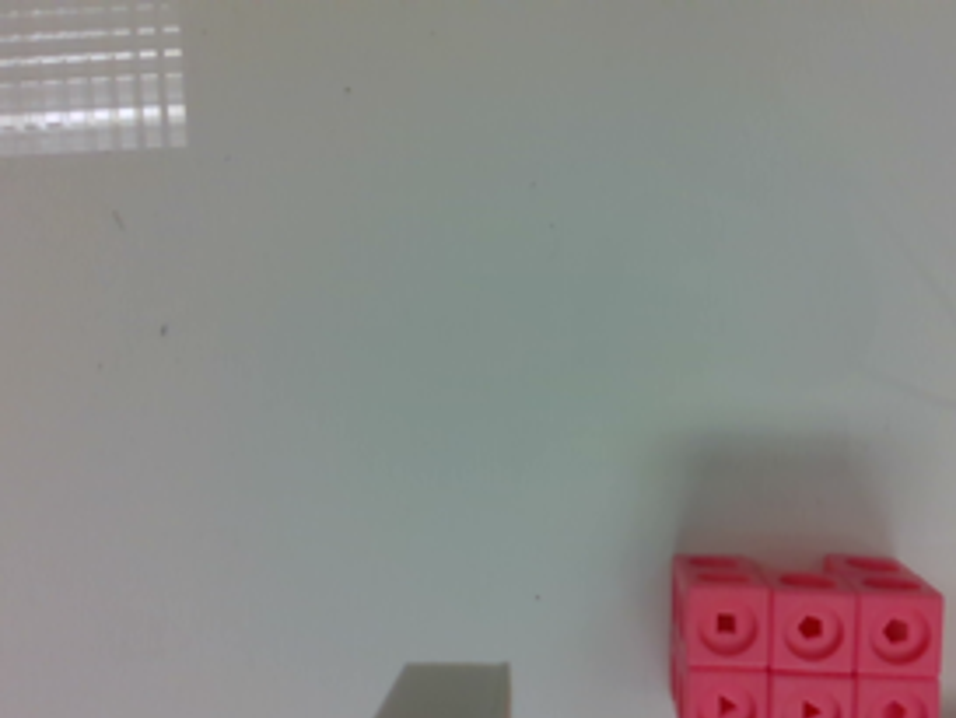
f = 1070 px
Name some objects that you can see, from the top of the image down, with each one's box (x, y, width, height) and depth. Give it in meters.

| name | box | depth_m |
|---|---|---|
| pink plastic cube block | [823, 553, 91, 21] | 0.274 |
| pink plastic cube block | [672, 557, 98, 112] | 0.253 |
| pink plastic cube block | [767, 571, 87, 105] | 0.252 |
| pink plastic cube block | [847, 574, 98, 102] | 0.253 |

